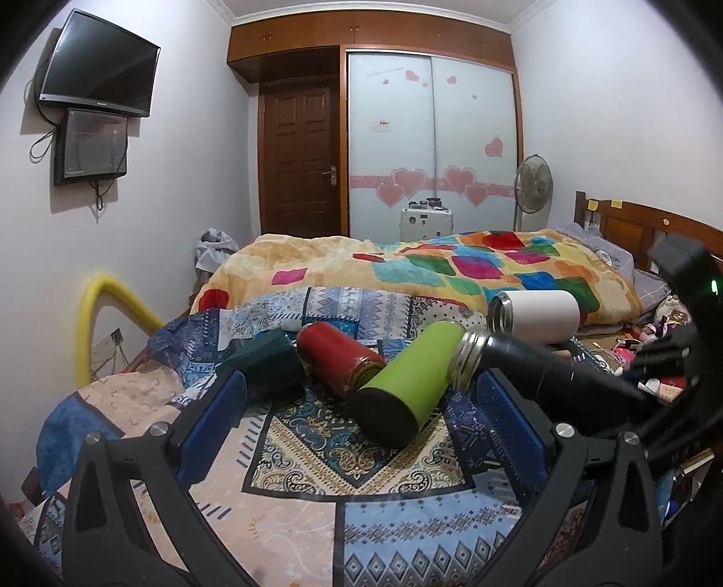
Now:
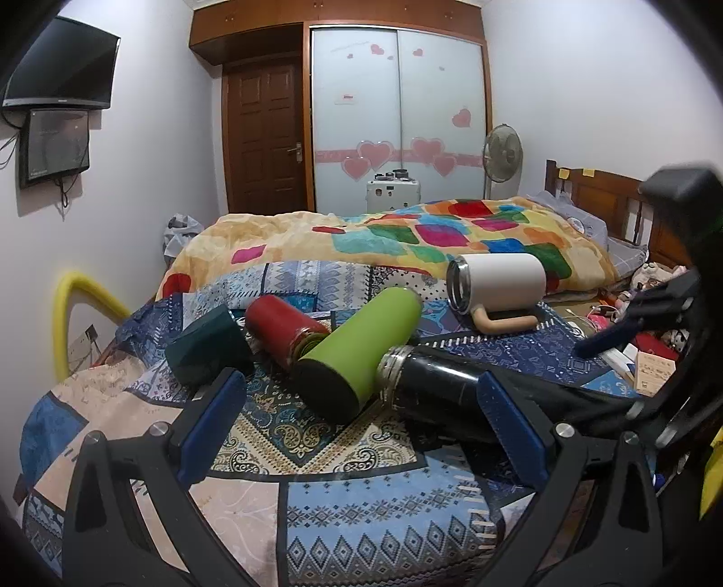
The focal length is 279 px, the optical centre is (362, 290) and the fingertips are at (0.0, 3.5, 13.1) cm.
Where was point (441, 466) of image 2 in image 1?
[487, 487]
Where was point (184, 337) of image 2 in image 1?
[238, 358]
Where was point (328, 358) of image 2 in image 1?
[391, 387]
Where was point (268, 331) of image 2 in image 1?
[324, 358]
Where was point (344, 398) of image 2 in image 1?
[404, 425]
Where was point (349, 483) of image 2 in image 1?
[403, 503]
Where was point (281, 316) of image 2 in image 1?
[338, 344]
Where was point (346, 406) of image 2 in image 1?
[405, 433]
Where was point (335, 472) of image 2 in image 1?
[390, 493]
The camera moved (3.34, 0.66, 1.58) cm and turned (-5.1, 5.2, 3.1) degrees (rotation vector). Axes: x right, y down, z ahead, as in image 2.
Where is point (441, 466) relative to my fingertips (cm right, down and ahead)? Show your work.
In image 1: (487, 487)
Lens distortion: too large to triangulate
Estimated depth ≈ 16.9 cm
Right of the camera ≈ 5.8 cm
Down from the camera ≈ 13.0 cm
Offset = (right, down, depth) - fingertips = (5.8, 13.0, 16.9) - (0.0, 3.5, 13.1) = (5.8, 9.5, 3.8) cm
Between the fingers? no
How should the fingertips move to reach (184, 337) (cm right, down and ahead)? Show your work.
In image 1: (238, 358)
Lens distortion: too large to triangulate
Estimated depth ≈ 23.9 cm
Right of the camera ≈ -18.1 cm
Down from the camera ≈ 4.8 cm
Offset = (right, down, depth) - fingertips = (-18.1, 4.8, 23.9) - (0.0, 3.5, 13.1) = (-18.1, 1.3, 10.8) cm
Between the fingers? no
